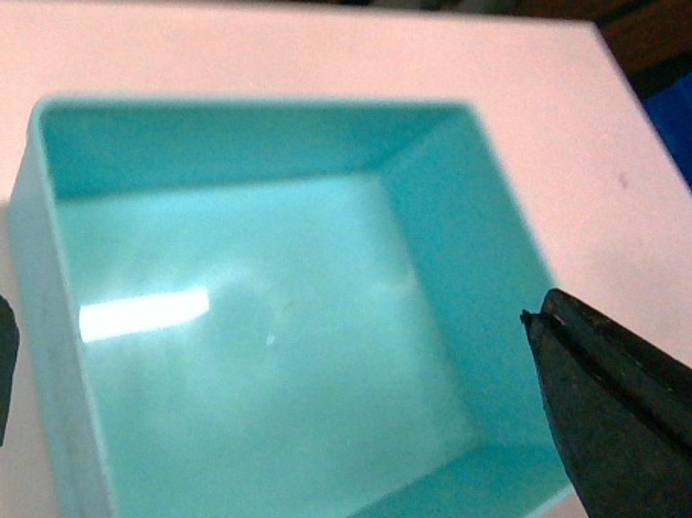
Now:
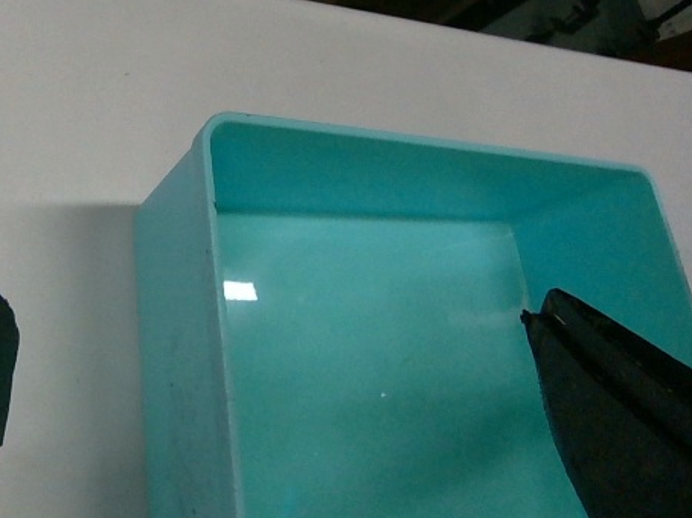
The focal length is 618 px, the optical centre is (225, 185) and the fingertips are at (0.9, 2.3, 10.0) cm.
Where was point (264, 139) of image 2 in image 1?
[99, 120]
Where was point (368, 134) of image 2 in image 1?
[202, 104]
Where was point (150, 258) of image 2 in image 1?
[19, 248]
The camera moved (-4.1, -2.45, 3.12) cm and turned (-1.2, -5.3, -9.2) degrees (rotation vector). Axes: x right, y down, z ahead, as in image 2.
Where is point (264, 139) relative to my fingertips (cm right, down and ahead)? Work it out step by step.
In image 1: (99, 120)
Lens distortion: small
Corrected for the turn = (99, 120) rotated by (1.2, 5.3, 9.2) degrees = (170, 93)
Parallax in x = 170 - 264 = -94 px
Pixels from centre = 170 - 225 = -55 px
Depth = (focal length × move right - pixels from centre × move ahead) / parallax = (618 × (-4.1) - (-55) × 3.12) / (-94) = (-2533.8 - (-171.6)) / (-94) = -2362.2 / (-94) = 25.1 cm
Right of the camera = (x - centre x) × depth / focal length = (264 - 225) × 25.1 / 618 = 1.6 cm
Down from the camera = (y - centre y) × depth / focal length = (139 - 185) × 25.1 / 618 = -1.9 cm
Offset = (right, down, depth) - fingertips = (1.6, -1.9, 25.1) - (0.9, 2.3, 10.0) = (0.7, -4.2, 15.1) cm
Between the fingers? no
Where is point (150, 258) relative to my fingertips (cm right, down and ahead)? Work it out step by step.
In image 1: (19, 248)
Lens distortion: small
Corrected for the turn = (19, 248) rotated by (1.2, 5.3, 9.2) degrees = (75, 205)
Parallax in x = 75 - 150 = -75 px
Pixels from centre = 75 - 225 = -150 px
Depth = (focal length × move right - pixels from centre × move ahead) / parallax = (618 × (-4.1) - (-150) × 3.12) / (-75) = (-2533.8 - (-468)) / (-75) = -2065.8 / (-75) = 27.5 cm
Right of the camera = (x - centre x) × depth / focal length = (150 - 225) × 27.5 / 618 = -3.3 cm
Down from the camera = (y - centre y) × depth / focal length = (258 - 185) × 27.5 / 618 = 3.2 cm
Offset = (right, down, depth) - fingertips = (-3.3, 3.2, 27.5) - (0.9, 2.3, 10.0) = (-4.2, 0.9, 17.5) cm
Between the fingers? no
